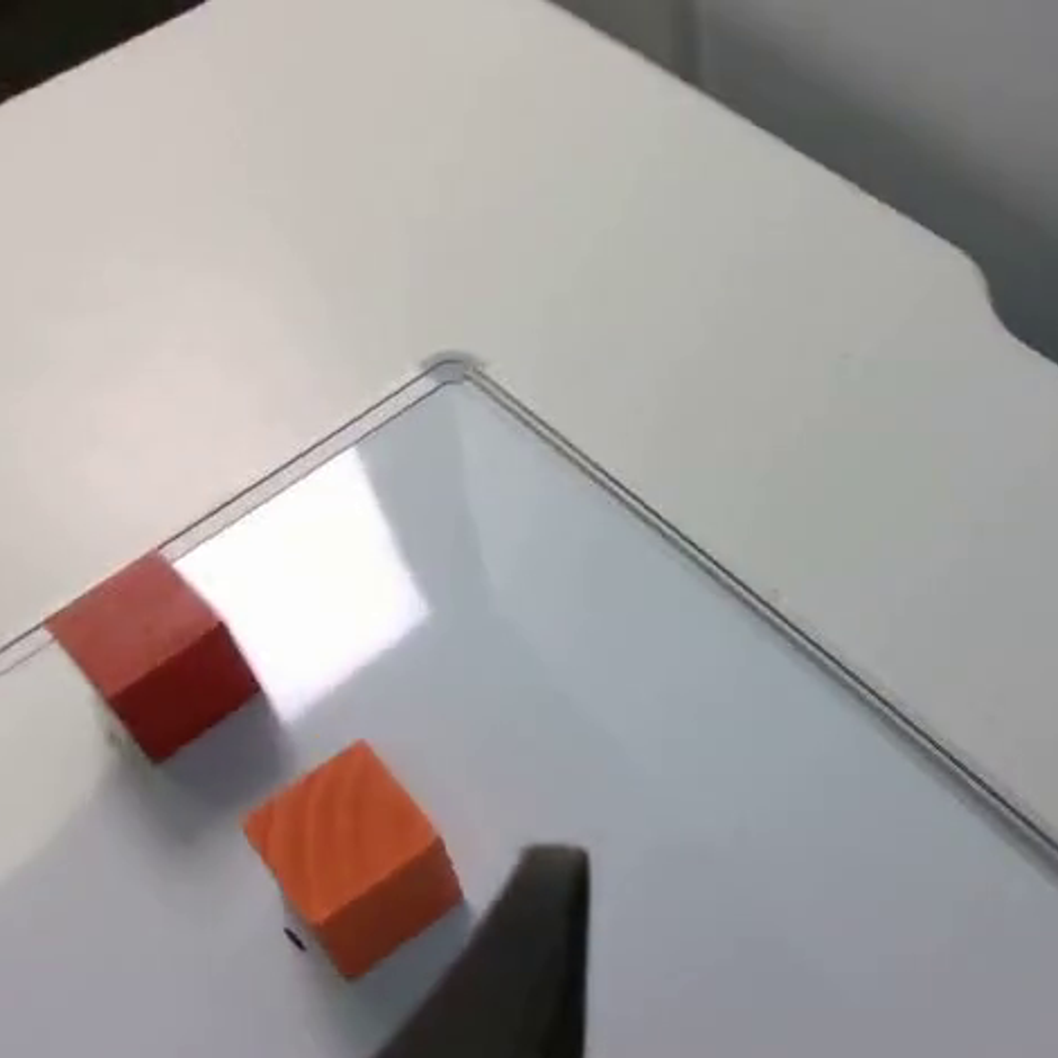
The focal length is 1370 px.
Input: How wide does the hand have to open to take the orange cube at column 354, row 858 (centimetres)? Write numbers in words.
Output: five centimetres
